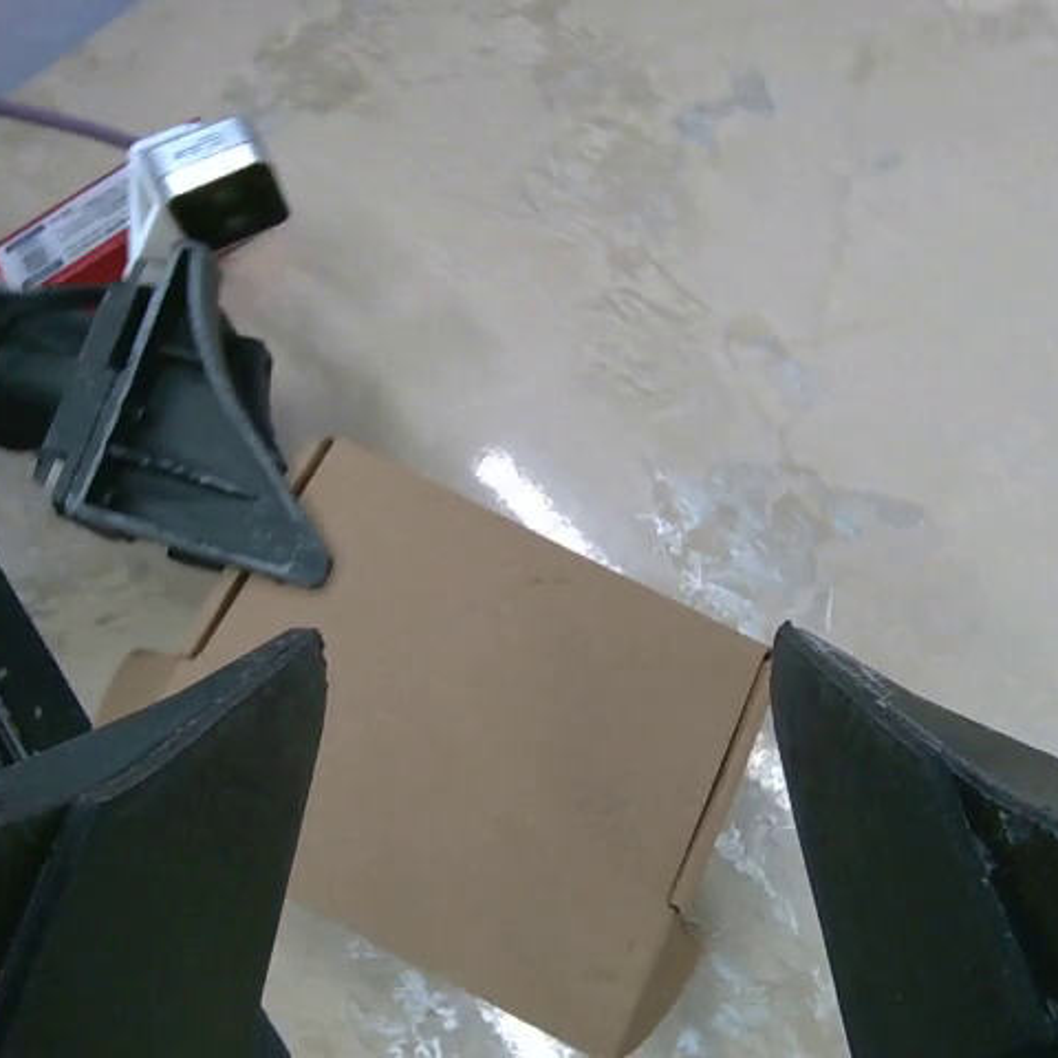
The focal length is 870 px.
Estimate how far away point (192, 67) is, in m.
0.53
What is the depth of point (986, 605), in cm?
35.2
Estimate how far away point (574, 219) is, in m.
0.45
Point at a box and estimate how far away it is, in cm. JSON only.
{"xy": [543, 726], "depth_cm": 28.9}
